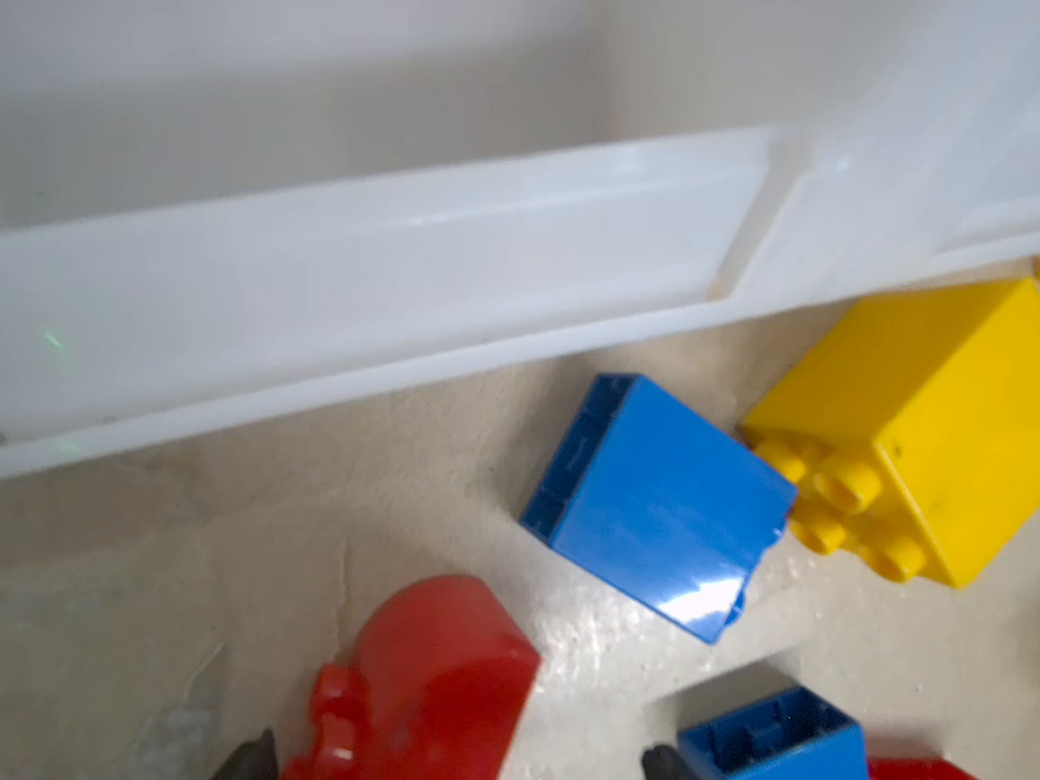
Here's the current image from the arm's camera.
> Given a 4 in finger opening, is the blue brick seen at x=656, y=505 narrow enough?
yes
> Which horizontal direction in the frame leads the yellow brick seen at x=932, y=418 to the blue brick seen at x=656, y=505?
left
